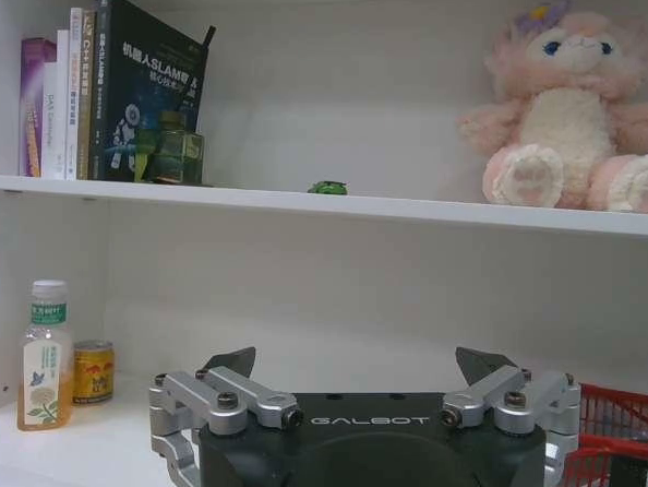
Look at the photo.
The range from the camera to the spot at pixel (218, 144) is 75 cm.
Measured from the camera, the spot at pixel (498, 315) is 63 cm away.
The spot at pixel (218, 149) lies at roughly 75 cm from the camera.
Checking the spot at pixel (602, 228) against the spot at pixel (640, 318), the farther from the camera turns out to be the spot at pixel (640, 318).
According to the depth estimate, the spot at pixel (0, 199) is 62 cm from the camera.
